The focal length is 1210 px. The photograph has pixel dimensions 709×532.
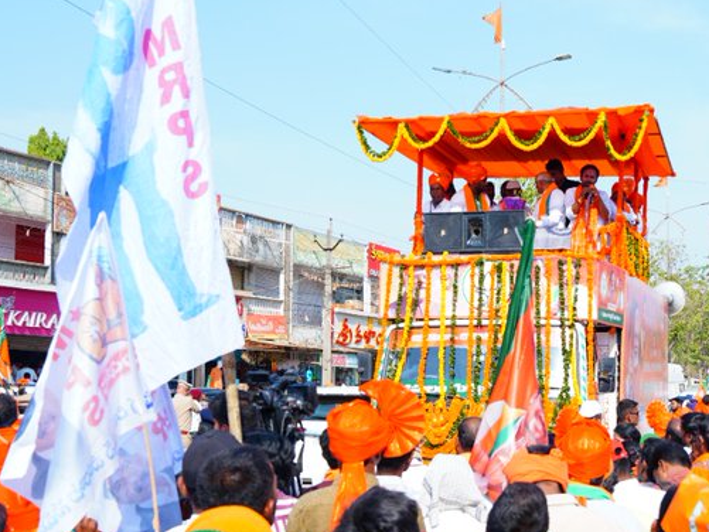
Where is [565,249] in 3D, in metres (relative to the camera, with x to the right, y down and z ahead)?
(2.35, -0.19, 13.33)

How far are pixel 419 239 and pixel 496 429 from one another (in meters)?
8.83

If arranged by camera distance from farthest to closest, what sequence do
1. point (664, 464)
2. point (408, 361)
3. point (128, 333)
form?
point (408, 361), point (664, 464), point (128, 333)

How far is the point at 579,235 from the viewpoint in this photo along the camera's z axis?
1390 centimetres

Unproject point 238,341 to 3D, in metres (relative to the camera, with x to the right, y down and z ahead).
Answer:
(-0.38, 0.26, 4.14)

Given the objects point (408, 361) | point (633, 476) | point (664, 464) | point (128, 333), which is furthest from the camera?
point (408, 361)

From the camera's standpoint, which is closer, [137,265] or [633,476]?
[137,265]

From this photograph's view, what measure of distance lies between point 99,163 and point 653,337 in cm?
1359

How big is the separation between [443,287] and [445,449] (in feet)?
8.44

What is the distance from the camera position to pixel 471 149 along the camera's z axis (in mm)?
14993

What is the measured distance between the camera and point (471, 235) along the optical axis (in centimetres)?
1345

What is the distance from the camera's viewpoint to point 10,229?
107 ft

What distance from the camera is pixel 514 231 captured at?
13290 mm

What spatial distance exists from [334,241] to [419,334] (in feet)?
102

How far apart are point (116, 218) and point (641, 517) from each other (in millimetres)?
2987

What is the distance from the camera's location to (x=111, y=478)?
392 cm

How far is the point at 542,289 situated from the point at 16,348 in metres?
21.4

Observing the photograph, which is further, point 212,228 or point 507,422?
point 507,422

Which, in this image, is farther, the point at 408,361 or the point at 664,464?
the point at 408,361

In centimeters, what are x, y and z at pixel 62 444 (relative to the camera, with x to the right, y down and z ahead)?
(-87, 55, 383)

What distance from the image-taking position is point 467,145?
14.6 m

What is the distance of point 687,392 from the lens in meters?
29.4

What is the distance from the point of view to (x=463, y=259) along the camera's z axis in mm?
13217
